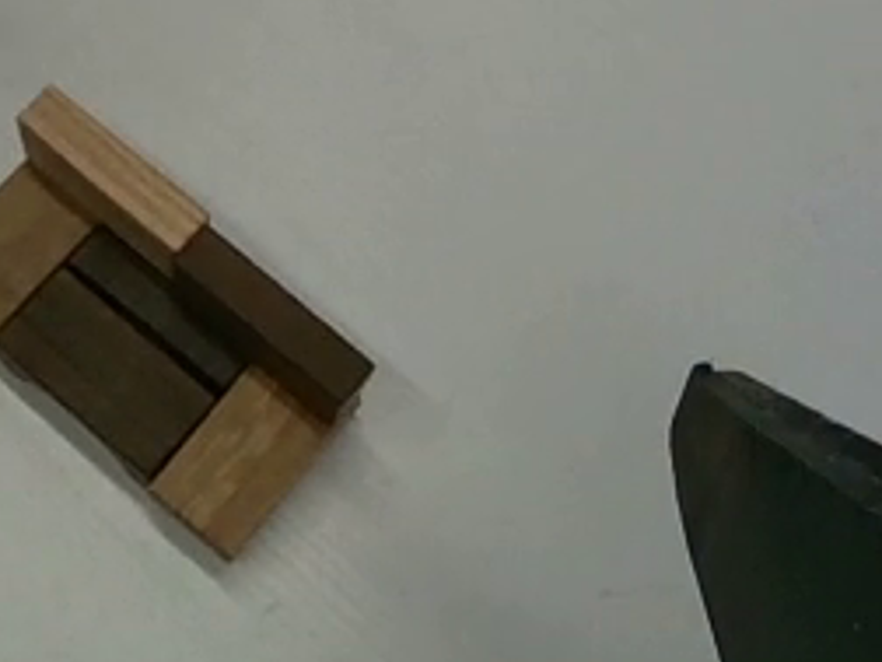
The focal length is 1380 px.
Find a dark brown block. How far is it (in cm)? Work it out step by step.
Position in the image: (68, 341)
Edges: (26, 301), (180, 439)
Apparent size = √((180 - 26)² + (439 - 301)²) = 207 px
True size ≈ 5.8 cm
Depth = focal length · true size / apparent size = 1380 · 5.8 / 207 = 38.7 cm
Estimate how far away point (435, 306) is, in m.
0.43
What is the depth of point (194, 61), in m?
0.45
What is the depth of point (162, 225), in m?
0.37
